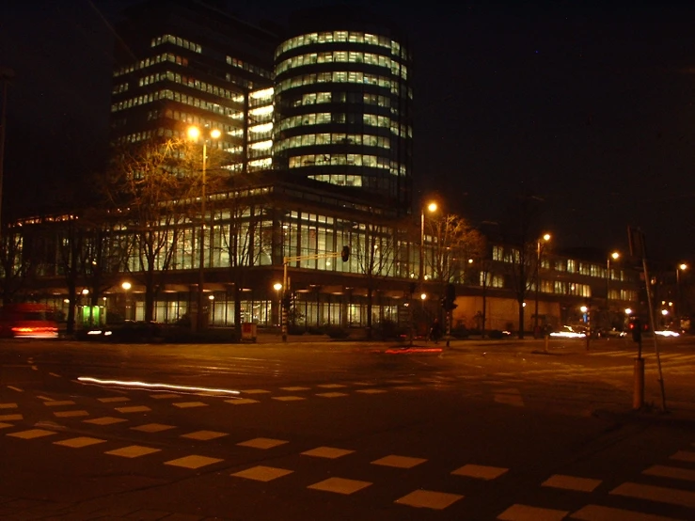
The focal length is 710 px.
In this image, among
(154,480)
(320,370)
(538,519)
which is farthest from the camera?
(320,370)

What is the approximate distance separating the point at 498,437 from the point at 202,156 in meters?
33.7

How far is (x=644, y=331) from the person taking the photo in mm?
17812

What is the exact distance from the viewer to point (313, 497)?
7457 mm

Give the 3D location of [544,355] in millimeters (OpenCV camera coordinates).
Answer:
(11072, 5299, 39688)

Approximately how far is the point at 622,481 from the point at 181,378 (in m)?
14.6

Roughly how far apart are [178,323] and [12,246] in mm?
15774

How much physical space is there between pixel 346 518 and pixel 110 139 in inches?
2084

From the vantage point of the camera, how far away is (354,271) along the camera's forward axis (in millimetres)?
78750

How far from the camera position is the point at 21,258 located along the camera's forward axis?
6134 centimetres

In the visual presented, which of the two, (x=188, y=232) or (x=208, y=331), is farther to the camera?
(x=188, y=232)

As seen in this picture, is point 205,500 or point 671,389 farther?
point 671,389

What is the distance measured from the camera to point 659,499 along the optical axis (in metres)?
7.50

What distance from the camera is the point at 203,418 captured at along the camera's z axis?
41.9 ft

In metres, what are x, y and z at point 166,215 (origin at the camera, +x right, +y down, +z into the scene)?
(-12.78, -3.16, 50.09)

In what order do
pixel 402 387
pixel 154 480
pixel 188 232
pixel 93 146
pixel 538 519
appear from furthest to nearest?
pixel 188 232, pixel 93 146, pixel 402 387, pixel 154 480, pixel 538 519

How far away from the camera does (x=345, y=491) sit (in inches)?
305

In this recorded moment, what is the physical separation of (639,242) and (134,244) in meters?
51.6

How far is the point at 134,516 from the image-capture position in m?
6.70

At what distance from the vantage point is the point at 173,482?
317 inches

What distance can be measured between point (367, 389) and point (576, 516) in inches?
459

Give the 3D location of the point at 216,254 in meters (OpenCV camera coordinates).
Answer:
(-13.66, -0.64, 74.00)

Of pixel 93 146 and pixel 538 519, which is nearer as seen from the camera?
pixel 538 519
